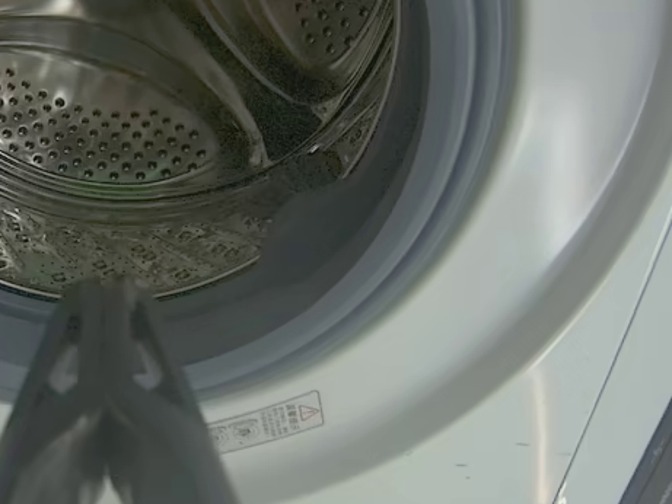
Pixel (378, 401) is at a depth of 41.0 centimetres.
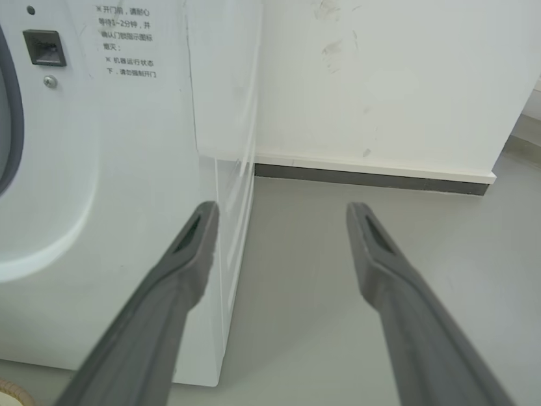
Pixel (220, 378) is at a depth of 51.4 centimetres.
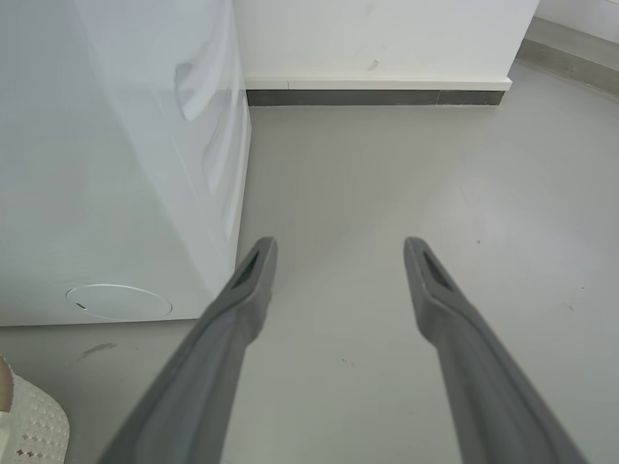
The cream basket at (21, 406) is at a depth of 30.2 centimetres.
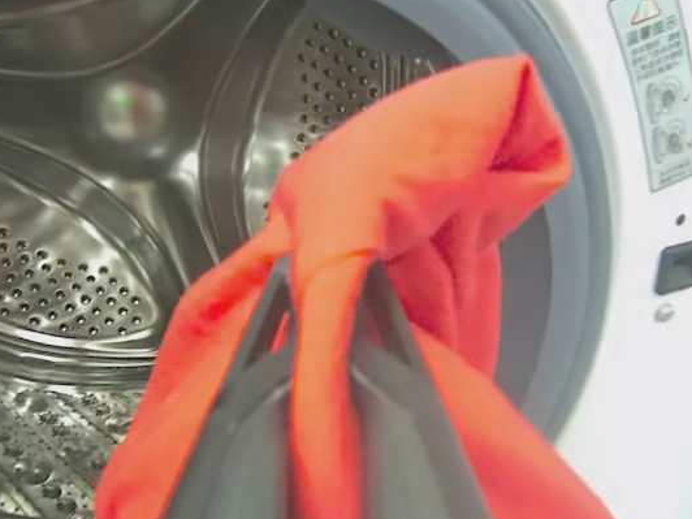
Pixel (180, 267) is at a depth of 62.2 centimetres.
